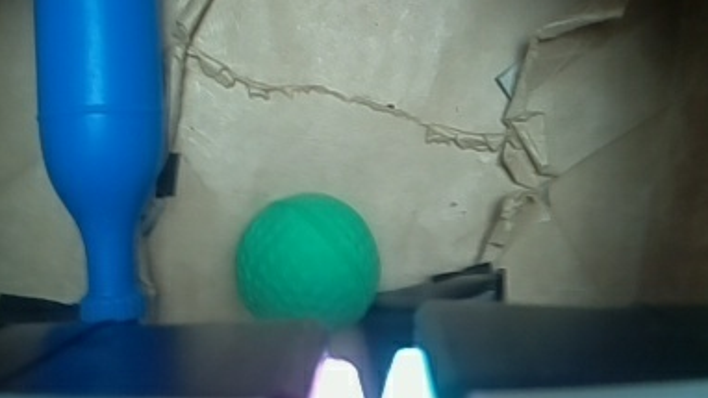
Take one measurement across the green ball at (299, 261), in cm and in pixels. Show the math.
Actual span ≈ 3.9 cm
Edge pixels: (238, 261), (379, 261)
Span in pixels = 379 - 238 = 141 px
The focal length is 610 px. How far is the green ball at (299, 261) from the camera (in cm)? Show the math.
Depth = focal length * actual span / span in pixels = 610 * 3.9 / 141 = 16.9 cm
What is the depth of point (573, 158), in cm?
19.9
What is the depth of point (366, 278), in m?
0.169
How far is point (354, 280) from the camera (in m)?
0.166
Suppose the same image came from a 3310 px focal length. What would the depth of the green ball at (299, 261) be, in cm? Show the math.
Depth = focal length * actual span / span in pixels = 3310 * 3.9 / 141 = 91.6 cm
